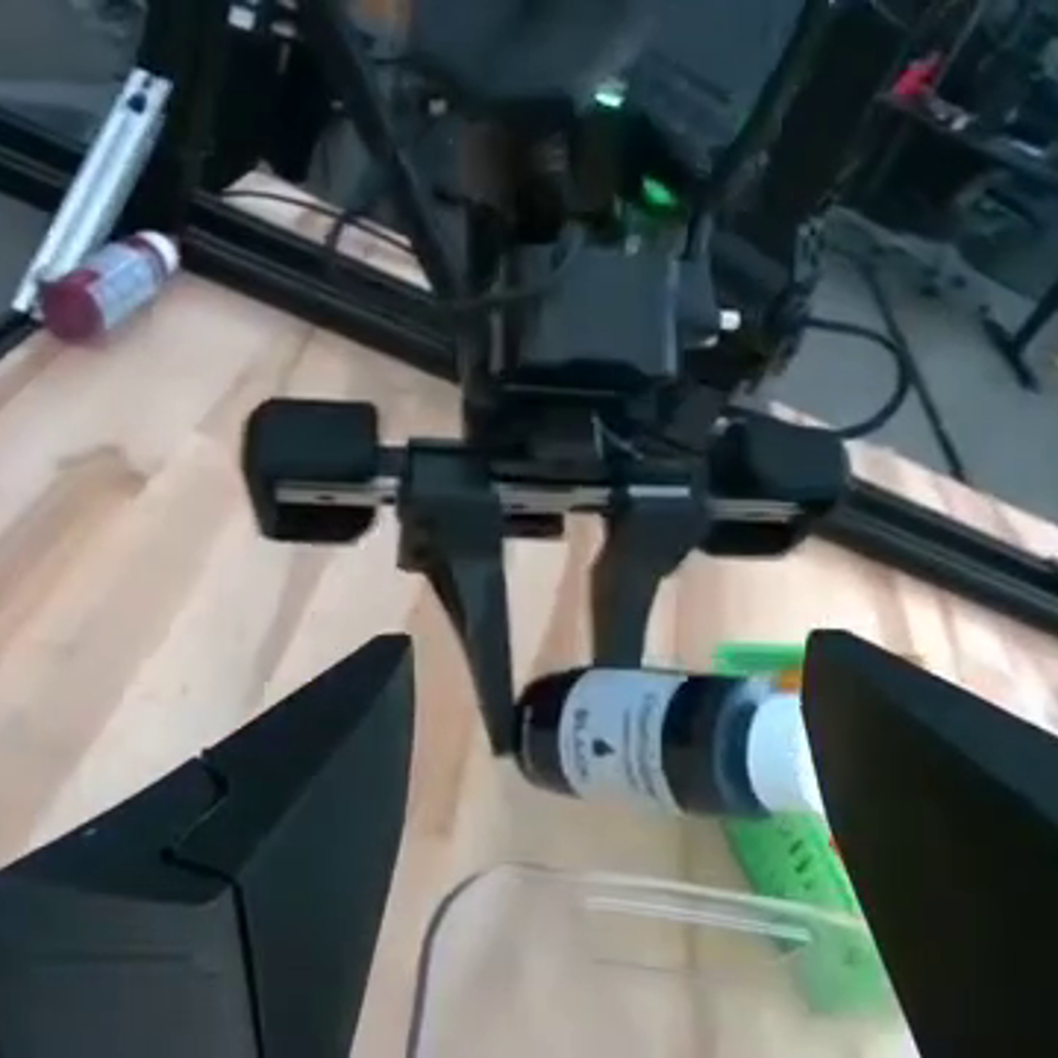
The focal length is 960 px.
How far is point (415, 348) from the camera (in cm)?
61.5
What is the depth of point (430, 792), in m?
0.38
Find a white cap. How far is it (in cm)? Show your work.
Pixel: (786, 780)
Endpoints: (766, 699), (790, 808)
Apparent span = √((790 − 766)² + (808 − 699)²) = 112 px
True span ≈ 2.7 cm
Distance = focal length × true span ÷ apparent span = 960 × 2.7 ÷ 112 = 23.1 cm
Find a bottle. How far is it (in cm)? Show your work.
Pixel: (642, 736)
Endpoints: (666, 808), (676, 674)
Apparent span = √((676 − 666)² + (808 − 674)²) = 134 px
True span ≈ 3.5 cm
Distance = focal length × true span ÷ apparent span = 960 × 3.5 ÷ 134 = 25.1 cm
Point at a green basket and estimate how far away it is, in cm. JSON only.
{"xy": [786, 847], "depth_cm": 38.2}
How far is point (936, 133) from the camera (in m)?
3.97
